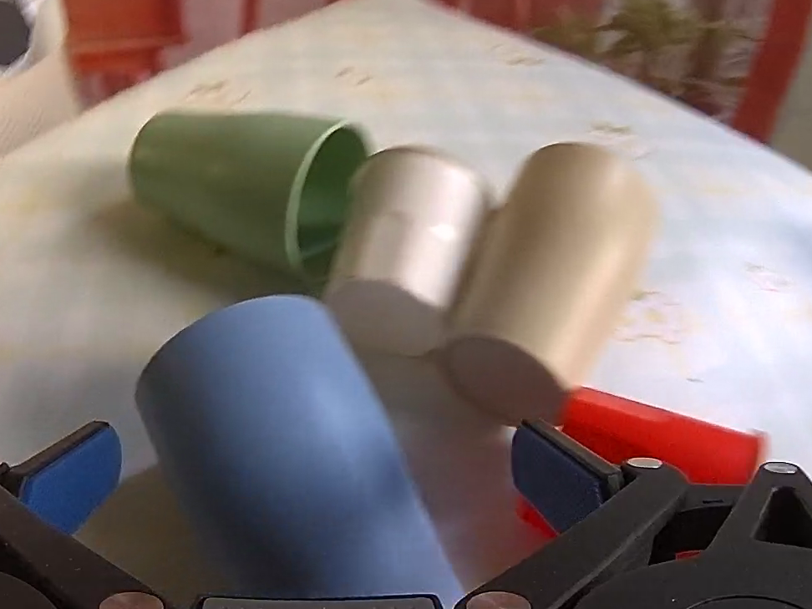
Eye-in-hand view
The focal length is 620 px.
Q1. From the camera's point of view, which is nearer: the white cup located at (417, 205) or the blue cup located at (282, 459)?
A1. the blue cup

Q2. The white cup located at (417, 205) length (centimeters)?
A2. approx. 8.6 centimeters

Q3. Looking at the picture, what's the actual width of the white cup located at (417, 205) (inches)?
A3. approx. 1.9 inches

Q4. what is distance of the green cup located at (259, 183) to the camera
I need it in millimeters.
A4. approx. 250 millimeters

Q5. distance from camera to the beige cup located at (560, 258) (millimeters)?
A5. approx. 217 millimeters

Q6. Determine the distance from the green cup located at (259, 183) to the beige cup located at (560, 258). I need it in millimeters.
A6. approx. 122 millimeters

